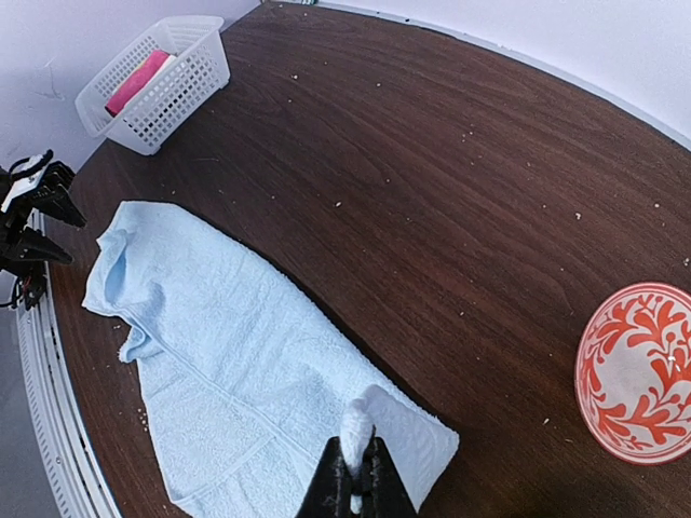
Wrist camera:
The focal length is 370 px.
Input: Checking: how far is the spot at pixel (102, 87) from the spot at pixel (545, 167) in millimeters? Tell me briefly.
Output: approx 813mm
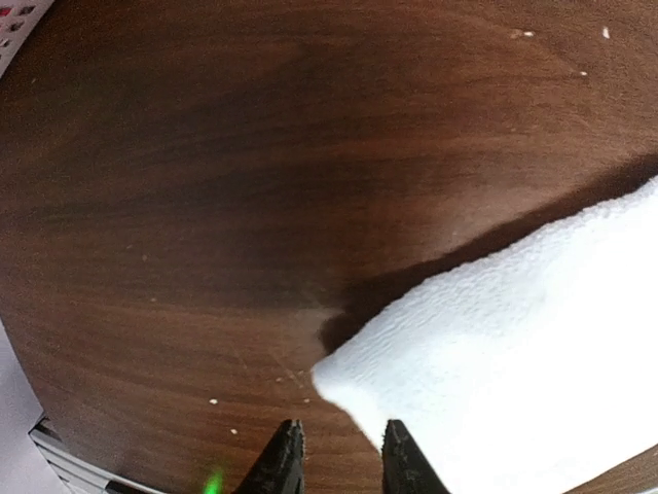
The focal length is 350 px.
Input: Checking: how far is the spot at pixel (496, 296) from the spot at pixel (296, 434) in millimeters? Tell me briefly.
Output: approx 82mm
